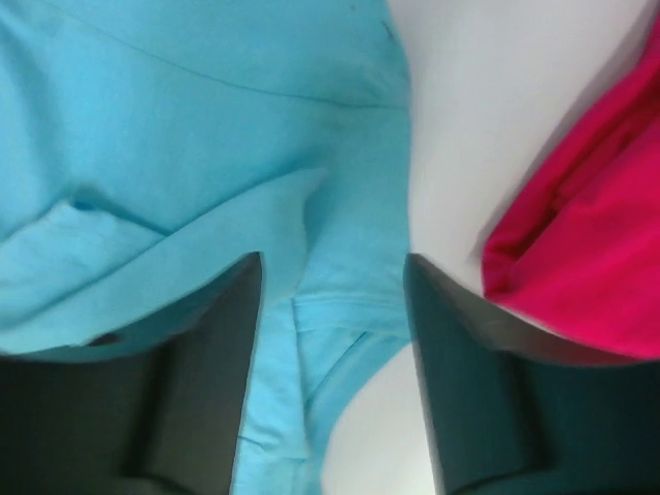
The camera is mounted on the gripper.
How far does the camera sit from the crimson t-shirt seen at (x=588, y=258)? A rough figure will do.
19 centimetres

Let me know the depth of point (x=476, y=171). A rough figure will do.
20 centimetres

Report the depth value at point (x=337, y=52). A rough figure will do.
18 centimetres

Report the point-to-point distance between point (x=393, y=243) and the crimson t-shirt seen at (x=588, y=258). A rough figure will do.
9 centimetres

